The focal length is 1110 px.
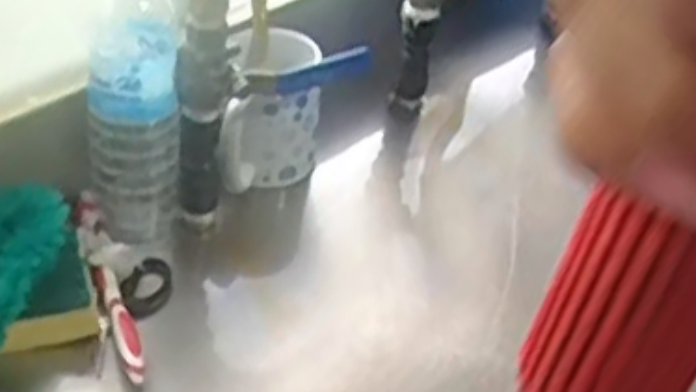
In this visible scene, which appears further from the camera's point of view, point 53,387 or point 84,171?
point 84,171

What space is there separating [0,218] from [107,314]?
0.298 ft

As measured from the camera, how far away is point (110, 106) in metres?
0.705

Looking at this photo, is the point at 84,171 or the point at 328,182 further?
the point at 328,182

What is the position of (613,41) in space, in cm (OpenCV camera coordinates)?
(3.8, -2.2, 16.0)

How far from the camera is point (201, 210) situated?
30.95 inches

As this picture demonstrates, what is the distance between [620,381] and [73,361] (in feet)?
1.786

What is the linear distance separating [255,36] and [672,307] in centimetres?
68.3

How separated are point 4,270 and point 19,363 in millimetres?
67

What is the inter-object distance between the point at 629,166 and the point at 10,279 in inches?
21.19

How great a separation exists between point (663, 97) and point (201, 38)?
56.6cm

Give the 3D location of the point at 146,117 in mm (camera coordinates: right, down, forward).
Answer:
(-131, -51, 716)

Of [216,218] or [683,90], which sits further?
[216,218]

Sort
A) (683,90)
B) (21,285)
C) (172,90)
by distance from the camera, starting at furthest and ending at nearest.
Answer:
(172,90) > (21,285) > (683,90)

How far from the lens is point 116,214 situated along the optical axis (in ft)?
2.510

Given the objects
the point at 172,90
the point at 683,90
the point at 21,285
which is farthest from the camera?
the point at 172,90

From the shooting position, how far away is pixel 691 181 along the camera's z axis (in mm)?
159

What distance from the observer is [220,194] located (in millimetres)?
792

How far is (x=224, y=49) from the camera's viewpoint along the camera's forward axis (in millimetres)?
701

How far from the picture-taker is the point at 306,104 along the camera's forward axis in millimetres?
802

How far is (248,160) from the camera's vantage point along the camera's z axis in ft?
2.619

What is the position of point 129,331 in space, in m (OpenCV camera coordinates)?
(-0.135, 0.084, 0.680)

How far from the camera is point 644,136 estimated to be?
16.0 cm
